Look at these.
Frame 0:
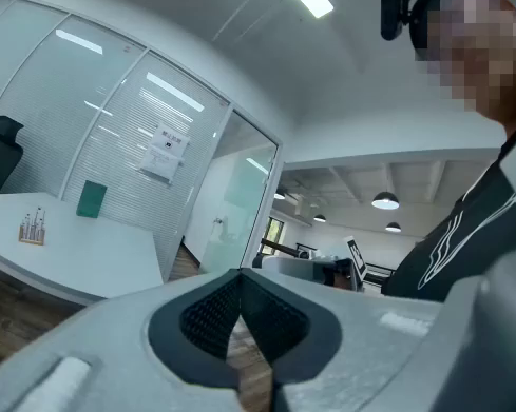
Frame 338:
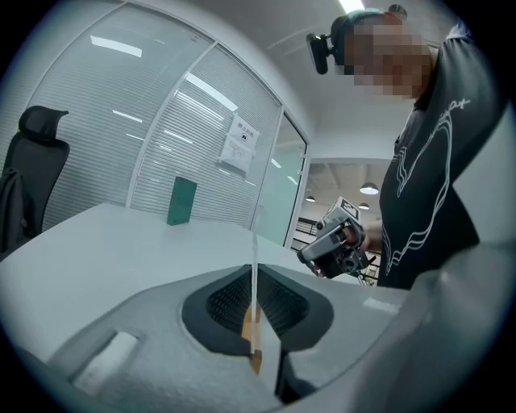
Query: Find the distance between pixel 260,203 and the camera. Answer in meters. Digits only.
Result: 1.35
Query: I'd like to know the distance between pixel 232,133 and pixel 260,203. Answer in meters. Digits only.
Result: 0.77
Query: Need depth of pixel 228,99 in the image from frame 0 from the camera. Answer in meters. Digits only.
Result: 1.61
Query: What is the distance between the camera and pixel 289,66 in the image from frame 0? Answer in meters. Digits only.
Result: 2.12
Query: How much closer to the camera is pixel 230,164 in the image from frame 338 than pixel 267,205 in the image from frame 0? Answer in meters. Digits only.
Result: 1.17
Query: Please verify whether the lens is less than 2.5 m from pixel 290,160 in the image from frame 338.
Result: Yes.
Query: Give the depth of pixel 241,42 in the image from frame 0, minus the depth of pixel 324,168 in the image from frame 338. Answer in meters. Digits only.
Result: -2.80
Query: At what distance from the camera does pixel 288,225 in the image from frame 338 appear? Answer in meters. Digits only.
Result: 2.05
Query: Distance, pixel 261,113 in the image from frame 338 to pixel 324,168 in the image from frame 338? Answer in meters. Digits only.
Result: 4.19
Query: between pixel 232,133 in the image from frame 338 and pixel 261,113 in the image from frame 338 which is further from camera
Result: pixel 261,113 in the image from frame 338
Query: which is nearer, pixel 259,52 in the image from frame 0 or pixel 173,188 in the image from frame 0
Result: pixel 173,188 in the image from frame 0
